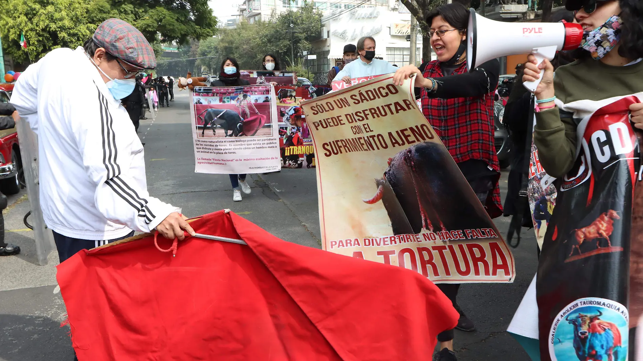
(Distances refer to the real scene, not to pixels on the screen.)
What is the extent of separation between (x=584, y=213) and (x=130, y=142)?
1.90 m

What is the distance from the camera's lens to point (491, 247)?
3.03m

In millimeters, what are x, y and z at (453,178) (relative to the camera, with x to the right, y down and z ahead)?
(728, -12, 2879)

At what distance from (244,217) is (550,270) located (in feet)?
15.8

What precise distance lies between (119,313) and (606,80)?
2203mm

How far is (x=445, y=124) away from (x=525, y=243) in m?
2.76

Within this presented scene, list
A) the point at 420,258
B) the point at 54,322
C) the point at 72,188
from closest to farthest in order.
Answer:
1. the point at 72,188
2. the point at 420,258
3. the point at 54,322

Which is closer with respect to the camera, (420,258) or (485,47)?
(485,47)

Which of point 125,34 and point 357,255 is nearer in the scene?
point 125,34

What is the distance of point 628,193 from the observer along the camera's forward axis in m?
1.89

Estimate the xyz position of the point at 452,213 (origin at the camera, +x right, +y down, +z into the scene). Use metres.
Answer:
(0.75, 0.19, 2.99)

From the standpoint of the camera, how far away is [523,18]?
2511 centimetres

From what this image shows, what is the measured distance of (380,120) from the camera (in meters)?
3.10

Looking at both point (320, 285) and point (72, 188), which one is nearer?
point (320, 285)

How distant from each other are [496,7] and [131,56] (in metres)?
26.1

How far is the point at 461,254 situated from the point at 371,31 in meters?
60.0

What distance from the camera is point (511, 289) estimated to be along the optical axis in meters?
4.20

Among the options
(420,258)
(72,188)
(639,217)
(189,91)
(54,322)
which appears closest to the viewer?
(639,217)

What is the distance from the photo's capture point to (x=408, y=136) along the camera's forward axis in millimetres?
2990

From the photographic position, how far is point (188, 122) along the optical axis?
20984 mm

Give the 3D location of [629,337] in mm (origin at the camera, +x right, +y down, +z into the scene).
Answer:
(1133, 576, 1920)

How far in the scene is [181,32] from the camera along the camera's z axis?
120 ft

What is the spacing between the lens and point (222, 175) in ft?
30.5
